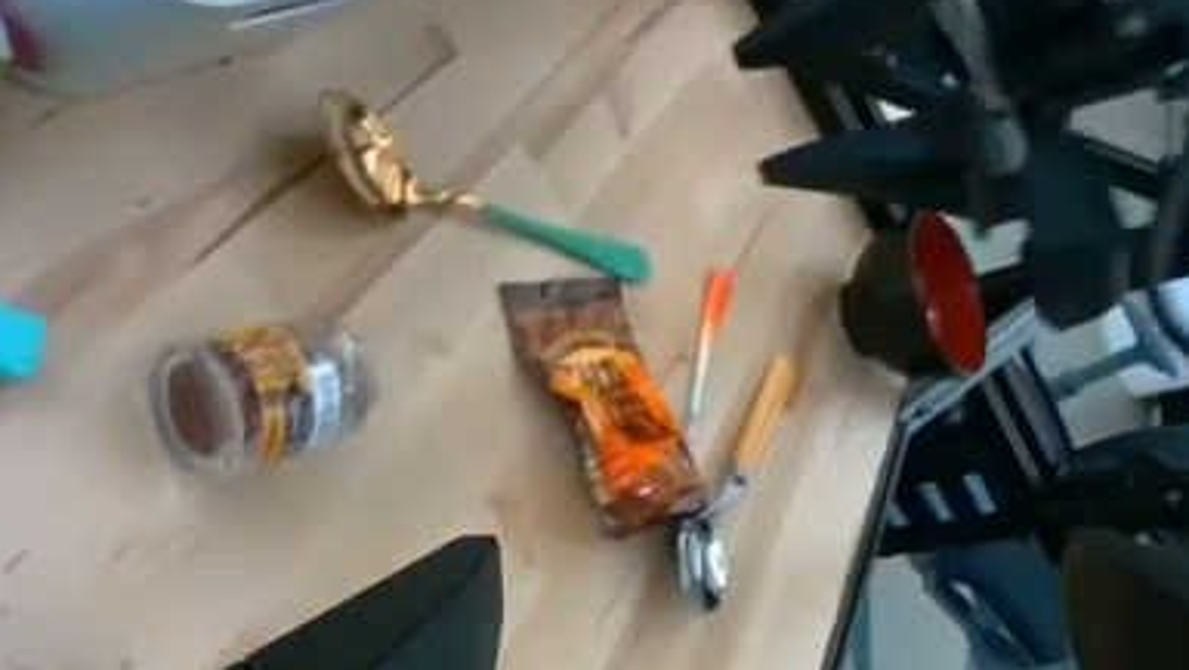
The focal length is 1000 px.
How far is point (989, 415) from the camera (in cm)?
81.2
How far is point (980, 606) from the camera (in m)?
1.711
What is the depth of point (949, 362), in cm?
63.1
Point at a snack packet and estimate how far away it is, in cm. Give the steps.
Pixel: (575, 347)
Edges: (551, 281), (653, 523)
Span in the image = √((653 − 551)² + (523 − 281)²) = 263 px
Actual span ≈ 11.6 cm
Distance from the camera = focal length × actual span ÷ span in the image = 1000 × 11.6 ÷ 263 = 44.1 cm
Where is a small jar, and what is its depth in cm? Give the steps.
Pixel: (267, 390)
Edges: (155, 425), (369, 365)
Span in the image = √((369 − 155)² + (425 − 365)²) = 222 px
Actual span ≈ 6.2 cm
Distance from the camera = focal length × actual span ÷ span in the image = 1000 × 6.2 ÷ 222 = 27.9 cm
